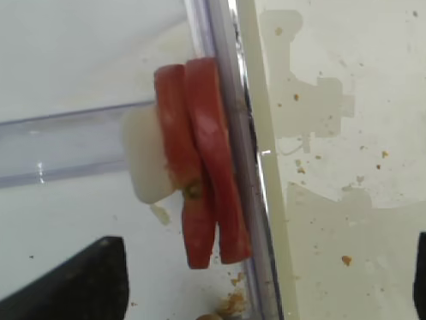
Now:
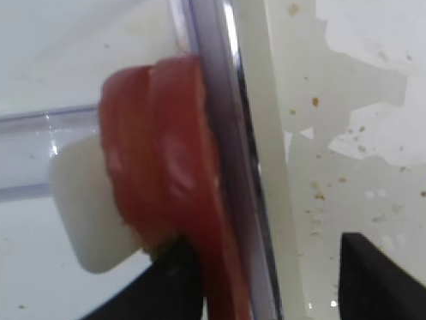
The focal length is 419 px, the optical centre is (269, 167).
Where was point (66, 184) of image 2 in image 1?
[131, 134]
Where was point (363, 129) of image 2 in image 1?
[330, 117]
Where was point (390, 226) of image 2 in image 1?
[356, 194]
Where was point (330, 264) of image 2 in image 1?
[311, 228]
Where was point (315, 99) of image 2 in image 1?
[295, 95]
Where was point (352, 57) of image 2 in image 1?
[321, 64]
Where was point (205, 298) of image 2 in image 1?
[217, 223]
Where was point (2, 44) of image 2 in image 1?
[68, 57]
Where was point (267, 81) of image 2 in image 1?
[261, 82]
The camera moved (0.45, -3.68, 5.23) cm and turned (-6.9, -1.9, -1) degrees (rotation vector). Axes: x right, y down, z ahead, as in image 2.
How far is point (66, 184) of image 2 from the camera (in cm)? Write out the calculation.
Match in image 1: (131, 134)
Lens distortion: small
With the camera's turn undone = (131, 134) rotated by (6.9, 1.9, 1) degrees = (145, 81)
Parallax in y = 81 - 184 = -103 px
Pixels from centre = 81 - 167 = -86 px
Depth = (focal length * move down - pixels from centre * move ahead) / parallax = (419 * (-3.68) - (-86) * 5.23) / (-103) = (-1541.92 - (-449.78)) / (-103) = -1092.14 / (-103) = 10.6 cm
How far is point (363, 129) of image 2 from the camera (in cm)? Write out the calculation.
Match in image 1: (330, 117)
Lens distortion: small
With the camera's turn undone = (330, 117) rotated by (6.9, 1.9, 1) degrees = (347, 66)
Parallax in y = 66 - 129 = -63 px
Pixels from centre = 66 - 167 = -101 px
Depth = (focal length * move down - pixels from centre * move ahead) / parallax = (419 * (-3.68) - (-101) * 5.23) / (-63) = (-1541.92 - (-528.23)) / (-63) = -1013.69 / (-63) = 16.1 cm
